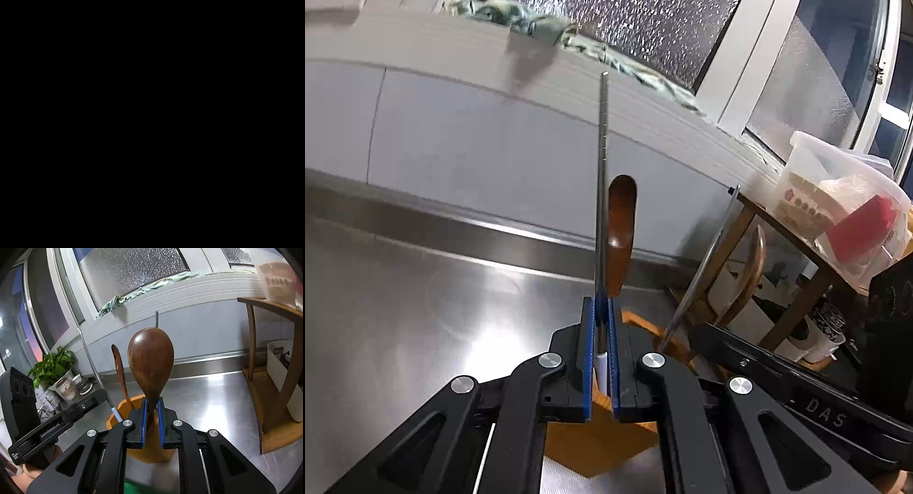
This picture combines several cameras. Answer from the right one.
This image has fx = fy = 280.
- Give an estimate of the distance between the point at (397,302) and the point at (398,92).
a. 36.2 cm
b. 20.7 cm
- b
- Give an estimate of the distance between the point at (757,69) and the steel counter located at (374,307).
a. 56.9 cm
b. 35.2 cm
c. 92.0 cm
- a
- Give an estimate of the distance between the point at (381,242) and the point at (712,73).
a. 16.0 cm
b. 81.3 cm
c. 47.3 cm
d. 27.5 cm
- c
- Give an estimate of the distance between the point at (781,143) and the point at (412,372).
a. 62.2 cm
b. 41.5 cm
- a
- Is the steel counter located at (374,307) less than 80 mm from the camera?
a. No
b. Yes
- a
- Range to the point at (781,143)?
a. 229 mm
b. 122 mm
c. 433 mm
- c
